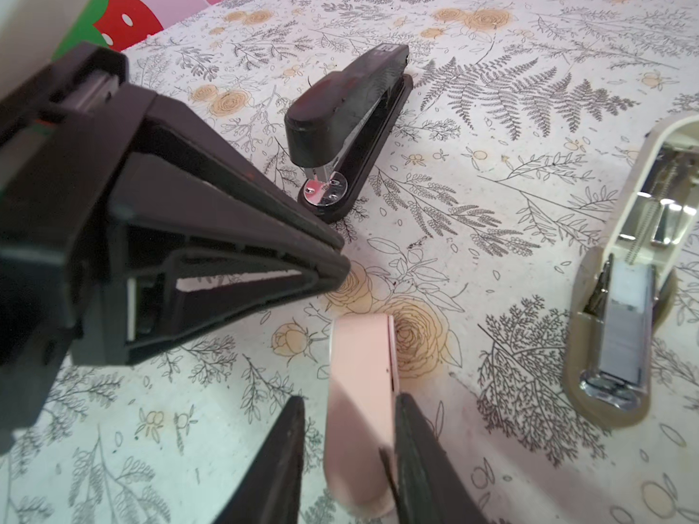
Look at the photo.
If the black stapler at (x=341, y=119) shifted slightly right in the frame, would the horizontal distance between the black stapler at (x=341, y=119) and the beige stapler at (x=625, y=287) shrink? yes
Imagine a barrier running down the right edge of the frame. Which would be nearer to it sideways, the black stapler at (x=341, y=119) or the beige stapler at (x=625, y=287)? the beige stapler
